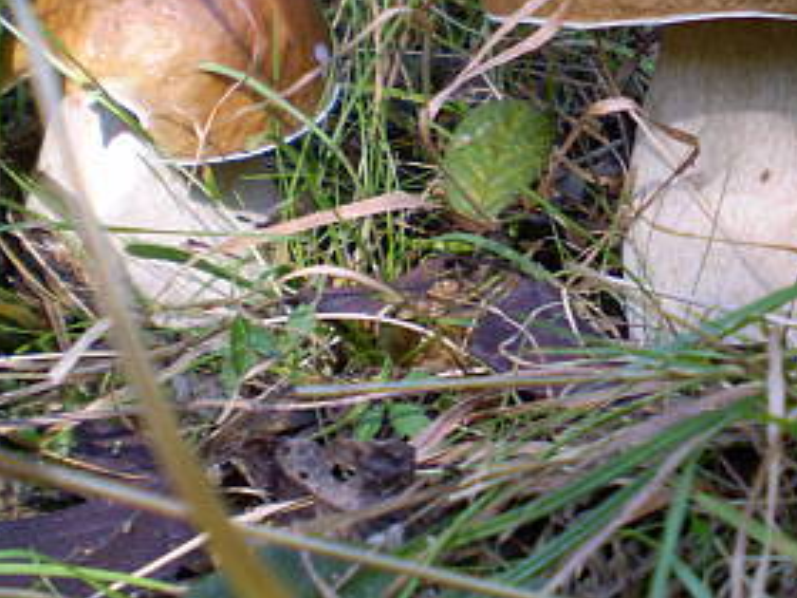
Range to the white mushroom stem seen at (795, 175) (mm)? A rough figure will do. around 388 mm
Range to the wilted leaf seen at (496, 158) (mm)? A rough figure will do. around 425 mm
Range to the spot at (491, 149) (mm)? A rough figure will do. around 426 mm
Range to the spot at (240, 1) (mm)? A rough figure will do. around 424 mm
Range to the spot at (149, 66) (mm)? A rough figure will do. around 414 mm
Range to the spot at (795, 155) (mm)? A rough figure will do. around 388 mm
